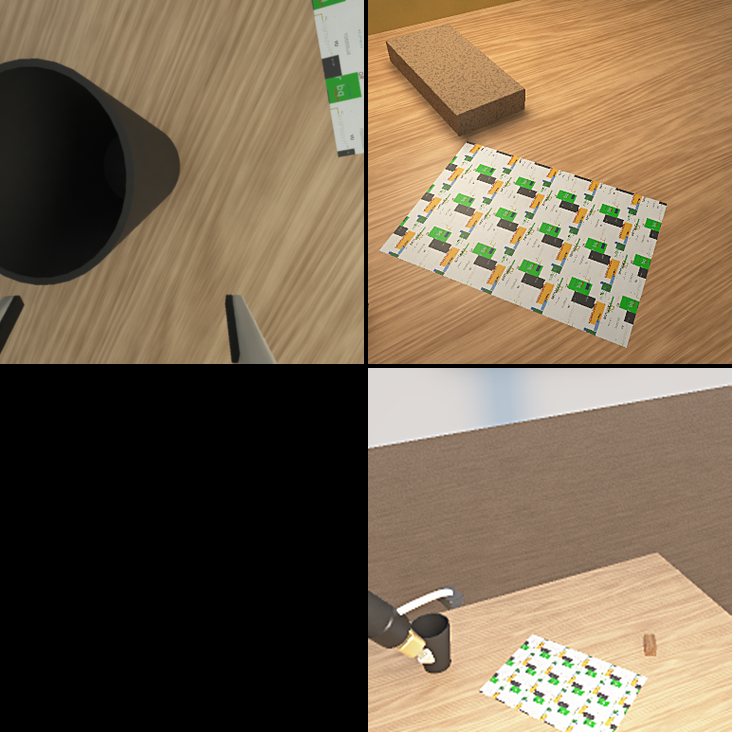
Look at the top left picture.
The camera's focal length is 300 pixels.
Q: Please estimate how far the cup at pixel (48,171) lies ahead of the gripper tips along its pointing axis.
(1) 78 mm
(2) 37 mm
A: 1
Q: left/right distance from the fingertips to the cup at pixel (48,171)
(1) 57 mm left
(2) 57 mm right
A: 1
